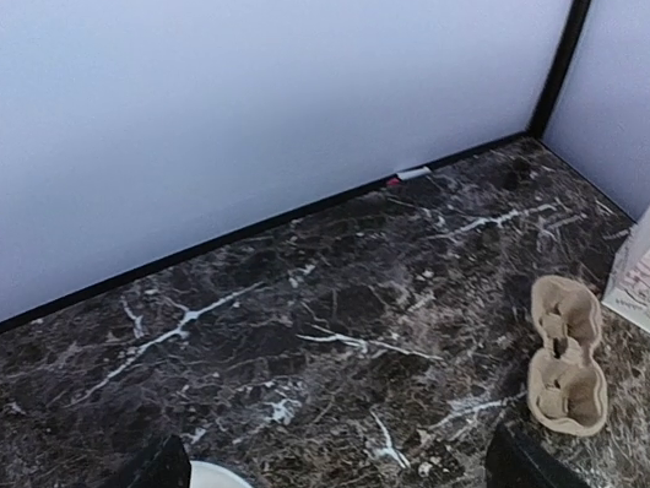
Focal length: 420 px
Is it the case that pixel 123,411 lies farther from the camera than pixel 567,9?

Nope

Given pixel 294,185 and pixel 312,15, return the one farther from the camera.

pixel 294,185

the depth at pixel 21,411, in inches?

14.9

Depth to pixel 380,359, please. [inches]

18.2

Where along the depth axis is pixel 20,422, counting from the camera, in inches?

14.6

